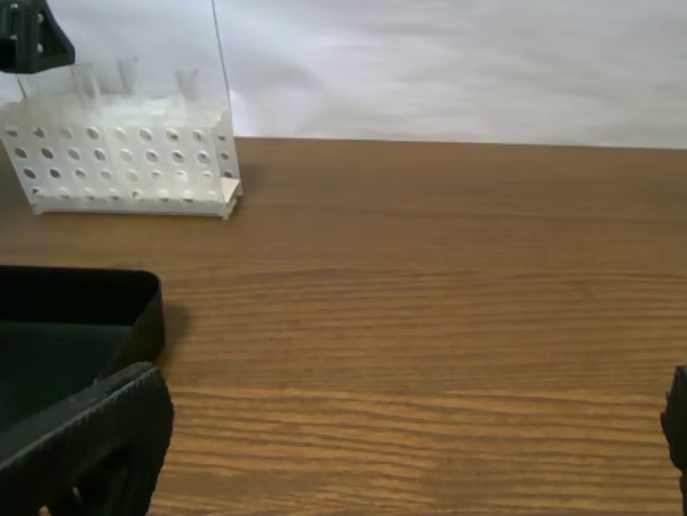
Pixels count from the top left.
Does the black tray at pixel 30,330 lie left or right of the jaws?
Left
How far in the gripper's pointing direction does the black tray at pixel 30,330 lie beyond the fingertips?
0.162 metres
